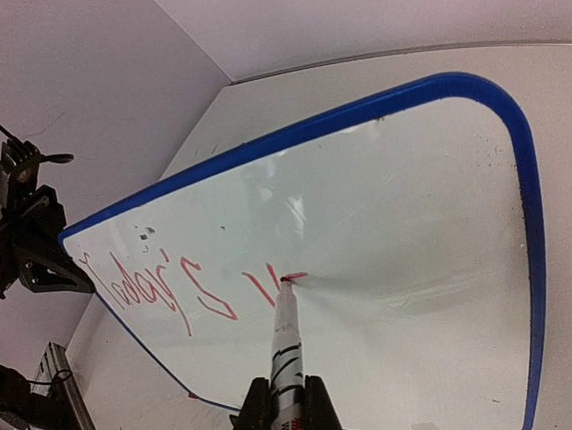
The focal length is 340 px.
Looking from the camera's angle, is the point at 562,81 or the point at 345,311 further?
the point at 562,81

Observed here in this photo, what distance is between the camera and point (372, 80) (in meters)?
0.453

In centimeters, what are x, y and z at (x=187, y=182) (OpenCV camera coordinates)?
(-3.8, -1.3, 13.0)

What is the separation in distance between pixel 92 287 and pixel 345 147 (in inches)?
9.64

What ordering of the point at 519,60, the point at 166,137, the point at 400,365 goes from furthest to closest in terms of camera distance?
the point at 166,137
the point at 519,60
the point at 400,365

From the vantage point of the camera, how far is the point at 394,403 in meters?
0.164

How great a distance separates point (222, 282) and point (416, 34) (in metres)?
0.470

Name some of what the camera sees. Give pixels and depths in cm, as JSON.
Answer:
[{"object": "board", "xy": [396, 276], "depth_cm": 11.2}, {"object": "white marker", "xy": [287, 350], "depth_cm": 10.2}]

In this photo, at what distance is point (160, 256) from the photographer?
0.171 meters

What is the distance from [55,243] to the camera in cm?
24.6

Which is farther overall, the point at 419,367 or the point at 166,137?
the point at 166,137

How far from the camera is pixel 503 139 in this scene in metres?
0.072

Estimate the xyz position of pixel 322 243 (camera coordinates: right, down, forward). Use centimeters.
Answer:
(1.3, 1.0, 11.8)

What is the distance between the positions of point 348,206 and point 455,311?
5.6 centimetres

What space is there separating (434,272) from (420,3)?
1.442ft

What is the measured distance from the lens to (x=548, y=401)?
0.160 m

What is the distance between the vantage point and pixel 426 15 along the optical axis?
0.400 metres

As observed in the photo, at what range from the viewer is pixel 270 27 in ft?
1.898
